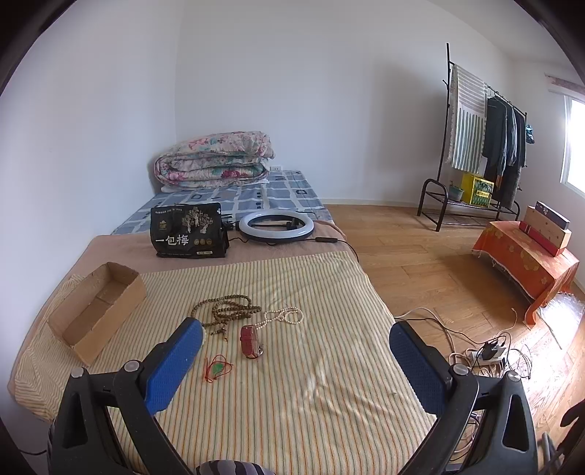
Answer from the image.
Prompt: Find the distance between the red-strapped watch at pixel x=251, y=342 and the camera.
A. 61.8 centimetres
B. 17.8 centimetres
C. 9.5 centimetres
D. 33.1 centimetres
Response: D

Prompt: Which is farther away in this picture, pixel x=239, y=404 or pixel x=227, y=436?
A. pixel x=239, y=404
B. pixel x=227, y=436
Response: A

Prompt: In this image, which is closer: the striped cloth at pixel x=293, y=365 or pixel x=256, y=196?
A. the striped cloth at pixel x=293, y=365
B. pixel x=256, y=196
Response: A

Prompt: Where along the depth axis is the black bag at pixel x=188, y=232, counting from the camera?
A. 58.7 centimetres
B. 241.0 centimetres
C. 118.9 centimetres
Response: A

Prompt: Distance of the black bag at pixel x=188, y=232 relative to the red-strapped watch at pixel x=251, y=342?
A. 39.8 centimetres
B. 77.1 centimetres
Response: A

Prompt: How far are the striped cloth at pixel x=293, y=365 and pixel x=476, y=274 from each other?
A. 225.7 centimetres
B. 136.1 centimetres
Response: B

